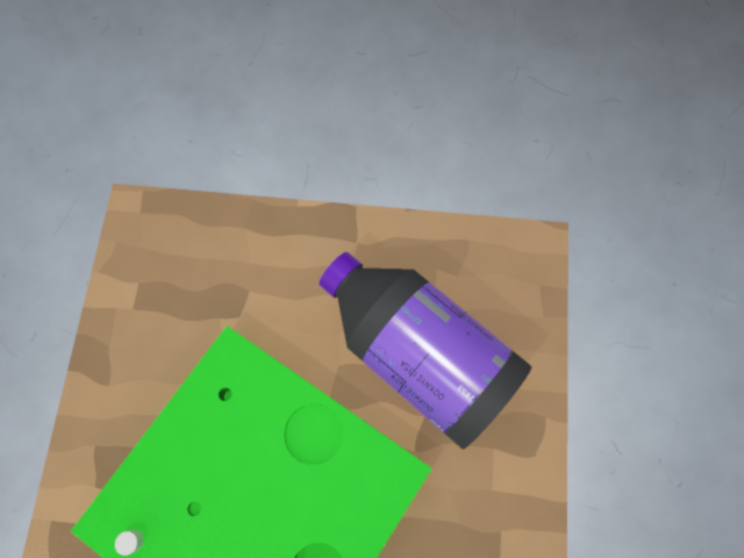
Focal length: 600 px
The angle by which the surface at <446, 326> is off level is 21°.
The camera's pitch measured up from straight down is 17°.
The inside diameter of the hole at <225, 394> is 1 cm.
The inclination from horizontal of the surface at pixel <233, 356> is 0°.
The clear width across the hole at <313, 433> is 4 cm.
